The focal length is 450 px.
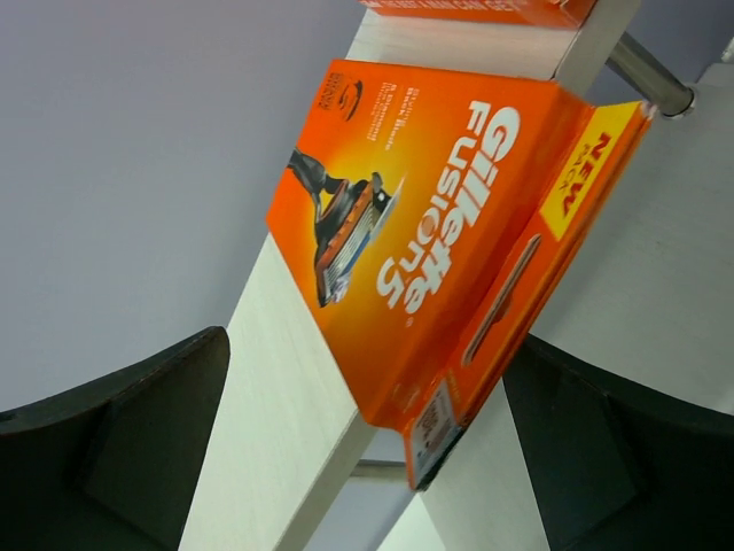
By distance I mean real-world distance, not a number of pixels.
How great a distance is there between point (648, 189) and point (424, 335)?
14.60 inches

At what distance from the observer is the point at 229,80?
320 millimetres

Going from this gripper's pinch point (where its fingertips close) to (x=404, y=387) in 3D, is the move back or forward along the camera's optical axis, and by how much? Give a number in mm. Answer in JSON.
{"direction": "back", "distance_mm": 25}

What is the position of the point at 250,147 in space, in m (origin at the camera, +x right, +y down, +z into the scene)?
(-0.088, -0.097, 0.346)

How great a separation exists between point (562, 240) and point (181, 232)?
32.5 centimetres

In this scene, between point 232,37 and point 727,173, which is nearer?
point 232,37

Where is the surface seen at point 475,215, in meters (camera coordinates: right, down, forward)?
(0.028, -0.015, 0.114)

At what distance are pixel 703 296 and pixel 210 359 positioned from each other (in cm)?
36.4

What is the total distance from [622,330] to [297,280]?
31.1 cm

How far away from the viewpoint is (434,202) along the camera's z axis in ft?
0.44

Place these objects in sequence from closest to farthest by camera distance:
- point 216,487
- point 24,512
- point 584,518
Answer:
point 24,512 < point 584,518 < point 216,487

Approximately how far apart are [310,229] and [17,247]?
0.842 ft

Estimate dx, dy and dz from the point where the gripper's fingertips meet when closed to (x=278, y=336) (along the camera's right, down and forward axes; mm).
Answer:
(-48, 19, 119)

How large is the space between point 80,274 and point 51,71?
145 millimetres

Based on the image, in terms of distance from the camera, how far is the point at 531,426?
0.12m

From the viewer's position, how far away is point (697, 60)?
0.42 metres

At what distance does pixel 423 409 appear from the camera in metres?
0.12

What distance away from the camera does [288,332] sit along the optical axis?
0.26 metres

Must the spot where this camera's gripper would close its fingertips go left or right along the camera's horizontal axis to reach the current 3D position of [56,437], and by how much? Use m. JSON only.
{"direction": "left", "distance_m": 0.045}

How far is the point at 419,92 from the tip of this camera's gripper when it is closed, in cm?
8.3

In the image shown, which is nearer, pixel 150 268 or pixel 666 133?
pixel 150 268

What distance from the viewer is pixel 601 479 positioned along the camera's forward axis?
84 mm

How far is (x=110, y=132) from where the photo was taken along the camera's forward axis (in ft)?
1.02

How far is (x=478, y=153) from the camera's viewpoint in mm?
119

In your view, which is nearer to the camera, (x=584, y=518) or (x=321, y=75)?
(x=584, y=518)

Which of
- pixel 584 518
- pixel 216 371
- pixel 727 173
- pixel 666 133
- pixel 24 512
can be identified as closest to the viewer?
pixel 24 512

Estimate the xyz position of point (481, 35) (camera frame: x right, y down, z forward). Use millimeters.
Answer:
(45, -91, 172)
